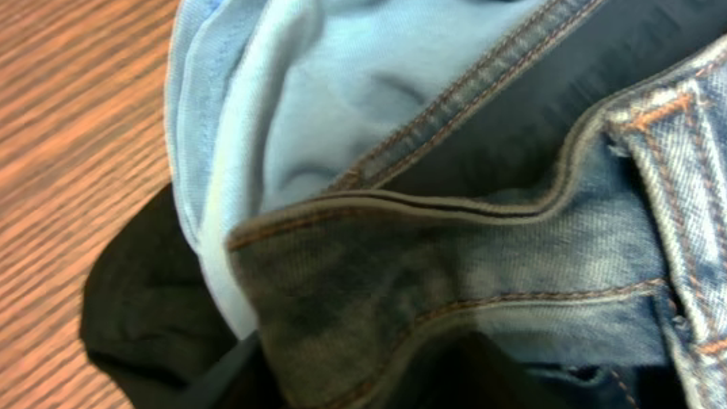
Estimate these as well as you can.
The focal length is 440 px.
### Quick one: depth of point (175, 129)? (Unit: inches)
4.6

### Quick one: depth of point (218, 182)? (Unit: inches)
4.2

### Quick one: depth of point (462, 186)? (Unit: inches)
4.2

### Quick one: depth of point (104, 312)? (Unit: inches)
4.6

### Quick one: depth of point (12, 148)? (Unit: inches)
5.1

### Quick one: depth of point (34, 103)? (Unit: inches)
5.1

